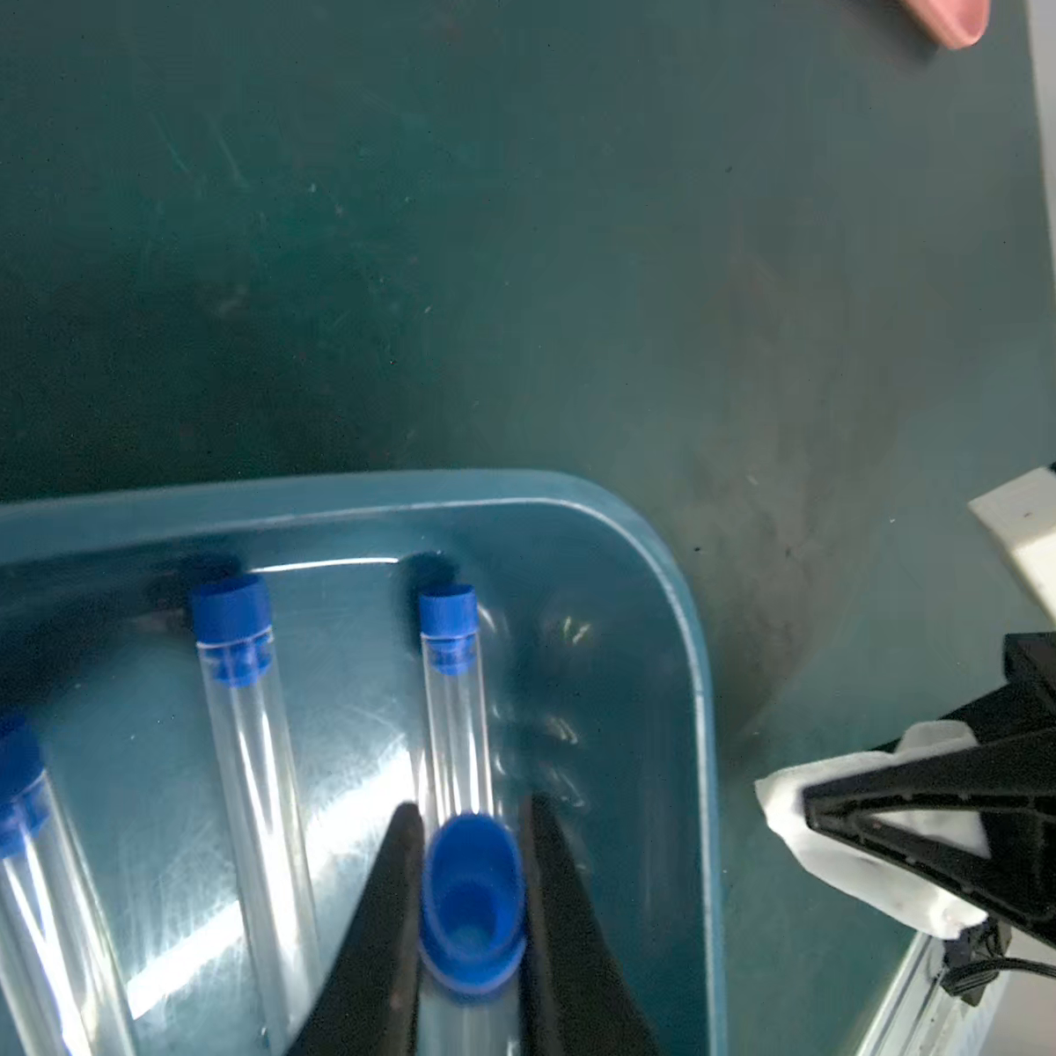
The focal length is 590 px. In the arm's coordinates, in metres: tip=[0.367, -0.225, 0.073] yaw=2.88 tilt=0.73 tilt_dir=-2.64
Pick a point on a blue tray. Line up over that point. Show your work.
Blue tray: at (682, 594)
Spot straight below the gripper: (332, 731)
Offset right in the image ~ 0.054 m
Offset up in the image ~ 0.034 m
Image right, in the arm's axes = (cos(yaw), sin(yaw)) = (cos(2.88), sin(2.88)) = (-0.966, 0.259)
Image up, in the arm's axes = (-sin(yaw), cos(yaw)) = (-0.259, -0.966)
Move = offset right * image right + offset up * image up = 0.054 * (-0.966, 0.259) + 0.034 * (-0.259, -0.966) = (-0.061, -0.019) m
New position = tip + move = (0.367, -0.225) + (-0.061, -0.019) = (0.306, -0.244) m
Distance to move = sqrt((-0.061)**2 + (-0.019)**2) = 0.064 m
Lined up before the move (within 0.02 m)? 0.064 >= 0.02, so no
